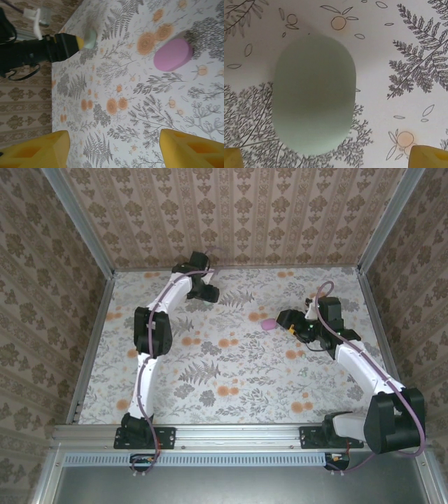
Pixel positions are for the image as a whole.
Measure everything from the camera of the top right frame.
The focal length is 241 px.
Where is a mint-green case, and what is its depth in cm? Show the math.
Pixel: (314, 94)
Opposite edges: (311, 155), (316, 34)
Size in pixels = sqrt((316 - 311)^2 + (155 - 34)^2) = 121 px
True size: about 6.0 cm
Distance from the camera = focal length * true size / size in pixels = 241 * 6.0 / 121 = 12.0 cm
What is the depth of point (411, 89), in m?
0.143
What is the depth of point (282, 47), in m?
0.139
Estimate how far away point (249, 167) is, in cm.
14.2
